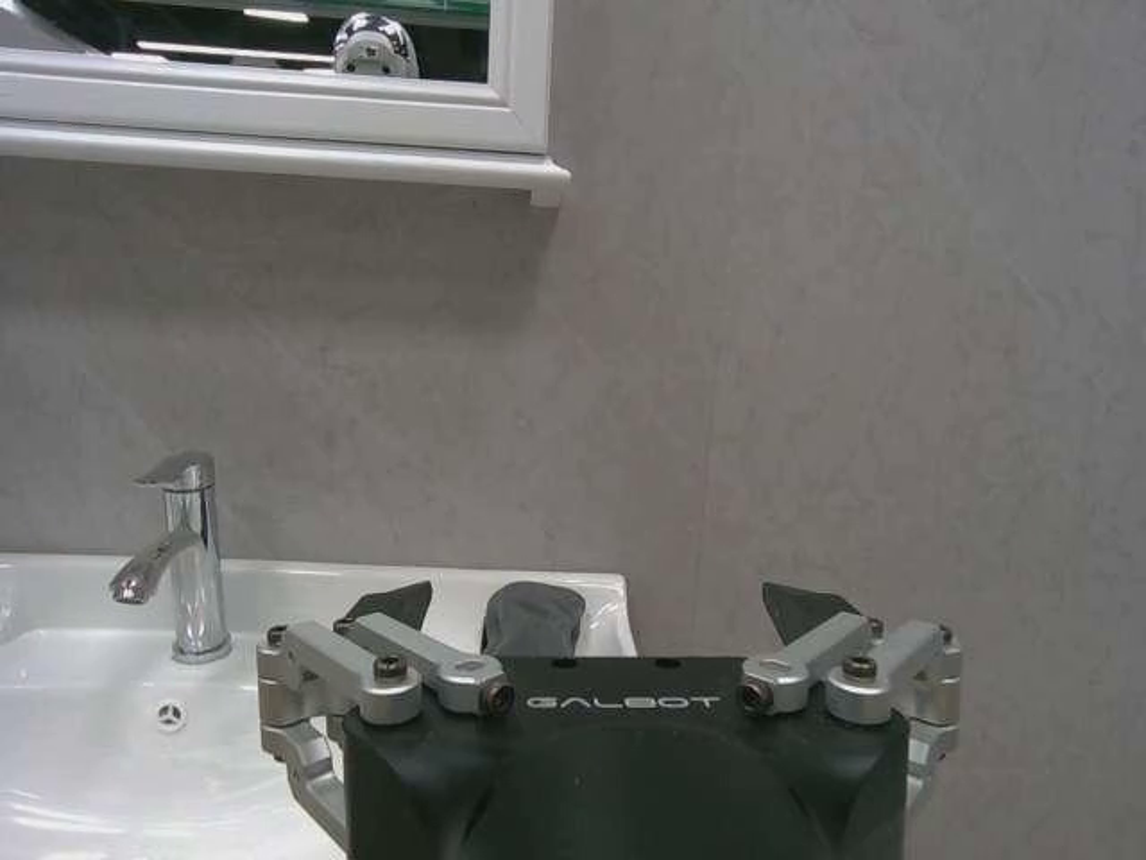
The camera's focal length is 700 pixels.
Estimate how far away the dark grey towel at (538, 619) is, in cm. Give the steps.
True size ≈ 9.1 cm
Edge pixels: (484, 619), (582, 619)
Size in pixels = 582 - 484 = 98 px
Distance = focal length * true size / size in pixels = 700 * 9.1 / 98 = 65.0 cm
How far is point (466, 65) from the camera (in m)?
0.56
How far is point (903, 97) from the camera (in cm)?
66.2
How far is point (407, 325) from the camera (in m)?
0.67
